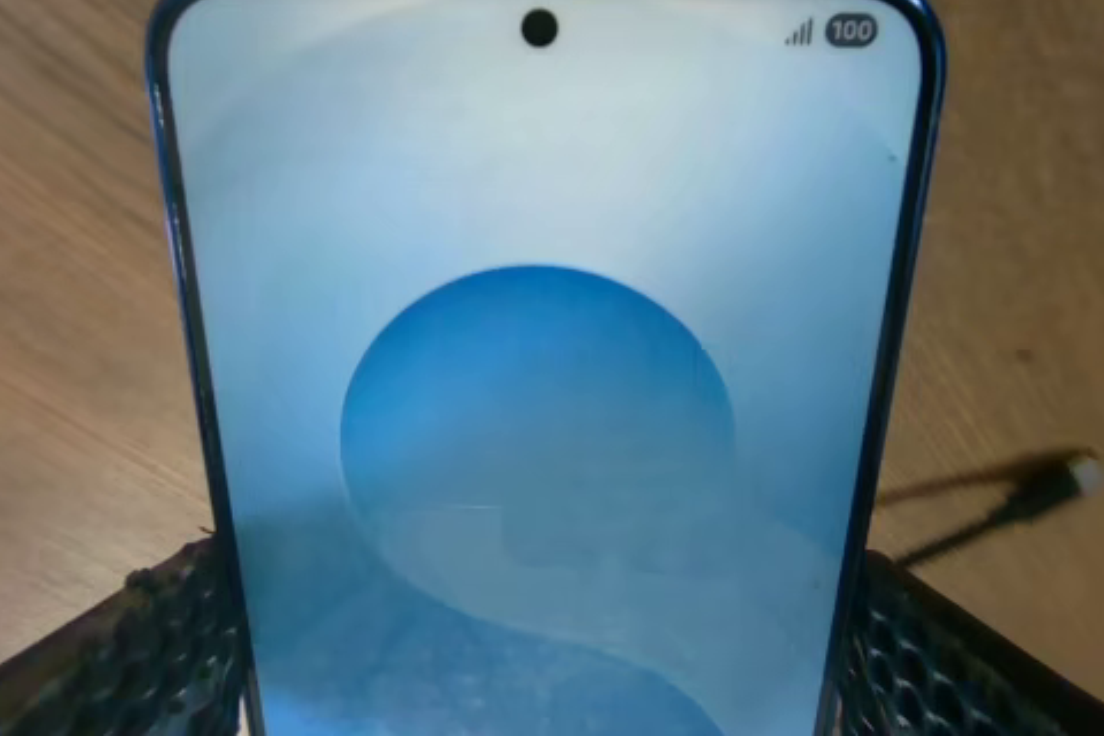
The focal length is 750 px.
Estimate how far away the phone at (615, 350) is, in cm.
7.8
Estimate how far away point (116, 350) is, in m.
0.175
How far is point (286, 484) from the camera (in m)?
0.082
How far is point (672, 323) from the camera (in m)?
0.076
